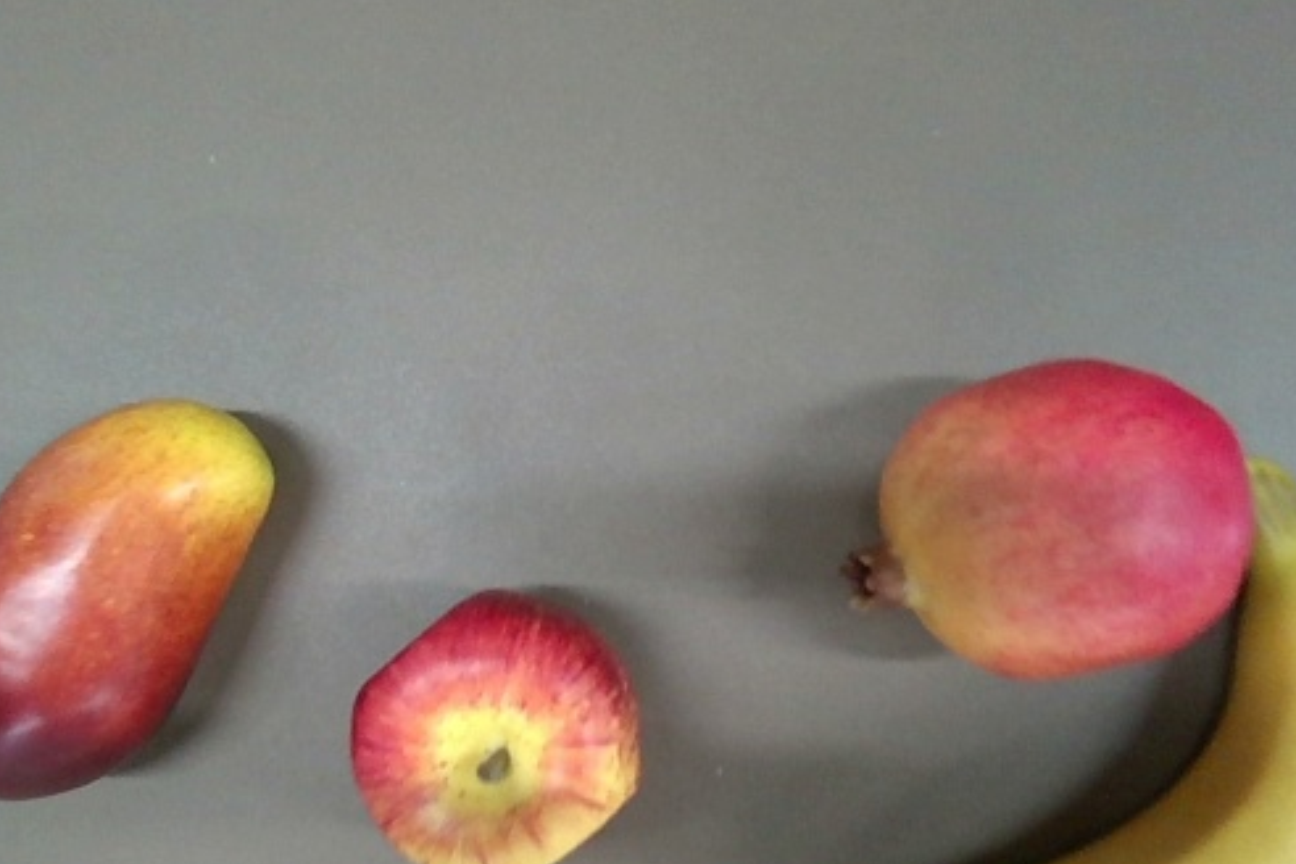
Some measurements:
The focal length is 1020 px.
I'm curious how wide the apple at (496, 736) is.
Approx. 2.7 inches
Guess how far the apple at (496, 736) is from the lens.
Approx. 9.1 inches
